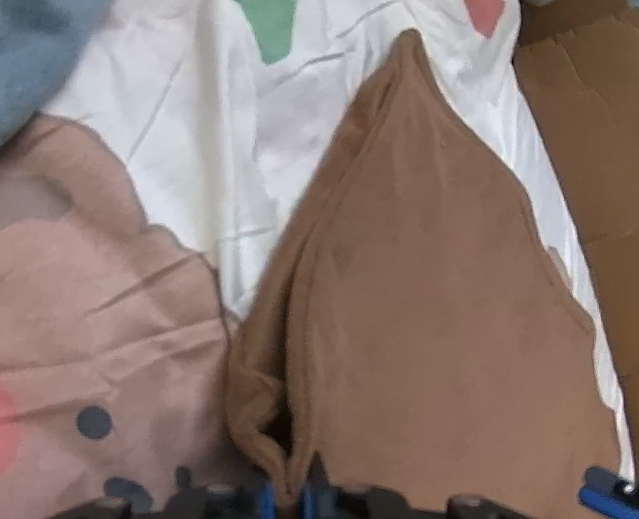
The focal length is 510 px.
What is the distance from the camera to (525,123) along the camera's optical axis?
0.52m

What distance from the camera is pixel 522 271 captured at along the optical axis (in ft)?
1.21

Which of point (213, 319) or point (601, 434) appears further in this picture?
point (601, 434)

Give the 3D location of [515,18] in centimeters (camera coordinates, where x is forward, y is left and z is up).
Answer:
(45.4, -19.9, 25.1)

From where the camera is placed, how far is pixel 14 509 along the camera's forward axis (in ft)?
0.36

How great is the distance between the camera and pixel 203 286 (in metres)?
0.18

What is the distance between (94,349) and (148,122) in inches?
3.36

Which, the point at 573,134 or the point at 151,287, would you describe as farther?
the point at 573,134

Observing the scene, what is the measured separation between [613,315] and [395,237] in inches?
21.93

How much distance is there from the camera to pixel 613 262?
64.0cm

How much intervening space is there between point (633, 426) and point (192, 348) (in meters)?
0.75

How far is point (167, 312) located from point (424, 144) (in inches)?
7.80

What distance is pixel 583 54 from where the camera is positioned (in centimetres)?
59.1

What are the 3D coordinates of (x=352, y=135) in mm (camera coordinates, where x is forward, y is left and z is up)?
(261, -17, 65)

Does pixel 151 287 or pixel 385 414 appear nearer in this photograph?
pixel 151 287

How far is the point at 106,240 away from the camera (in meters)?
0.16

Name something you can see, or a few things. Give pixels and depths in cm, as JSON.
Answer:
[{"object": "patterned bedsheet", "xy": [177, 86], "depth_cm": 18.9}]

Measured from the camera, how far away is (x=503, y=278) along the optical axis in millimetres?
342
